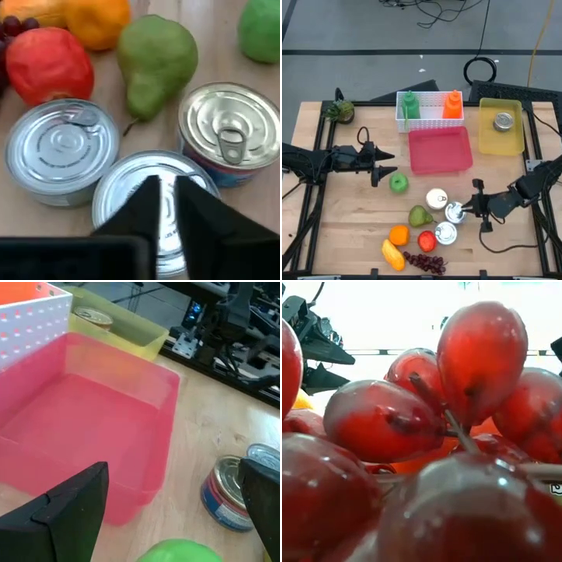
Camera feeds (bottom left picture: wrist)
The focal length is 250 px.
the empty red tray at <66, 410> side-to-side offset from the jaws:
Left by 12.5 cm
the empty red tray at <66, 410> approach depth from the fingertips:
23.7 cm
